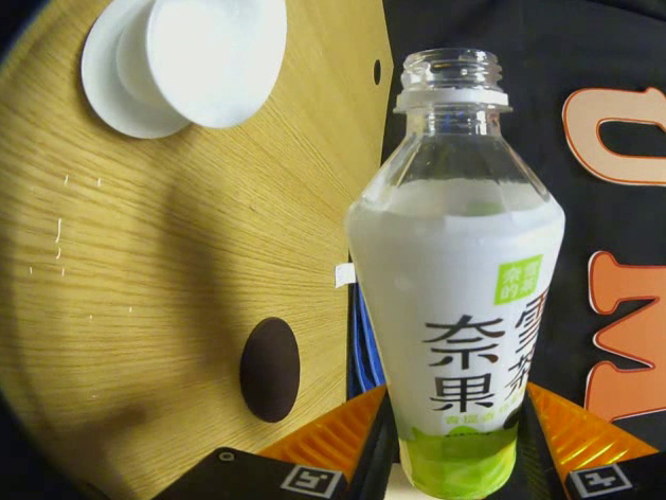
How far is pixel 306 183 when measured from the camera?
336 mm

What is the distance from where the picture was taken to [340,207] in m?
0.431

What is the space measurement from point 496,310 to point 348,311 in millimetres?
399

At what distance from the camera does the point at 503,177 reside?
0.069 m

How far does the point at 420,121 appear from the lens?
0.261ft

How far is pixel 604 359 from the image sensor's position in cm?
36.7

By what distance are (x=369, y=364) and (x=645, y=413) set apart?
0.466 m

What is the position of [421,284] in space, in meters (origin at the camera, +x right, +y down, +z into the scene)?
(0.020, 0.009, 0.074)

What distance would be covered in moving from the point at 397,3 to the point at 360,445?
86.5 cm

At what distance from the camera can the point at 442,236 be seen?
0.067 meters

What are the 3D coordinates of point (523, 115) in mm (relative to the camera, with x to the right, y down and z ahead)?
(316, -273, 482)

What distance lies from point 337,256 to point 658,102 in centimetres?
73.5

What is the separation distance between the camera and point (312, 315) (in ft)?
1.152

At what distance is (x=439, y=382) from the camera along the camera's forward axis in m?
0.087

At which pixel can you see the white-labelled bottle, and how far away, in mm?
(455, 272), 69 mm

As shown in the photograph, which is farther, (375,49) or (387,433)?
(375,49)

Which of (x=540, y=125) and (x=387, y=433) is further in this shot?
(x=540, y=125)

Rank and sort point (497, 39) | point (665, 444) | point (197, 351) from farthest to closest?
point (497, 39) > point (665, 444) > point (197, 351)
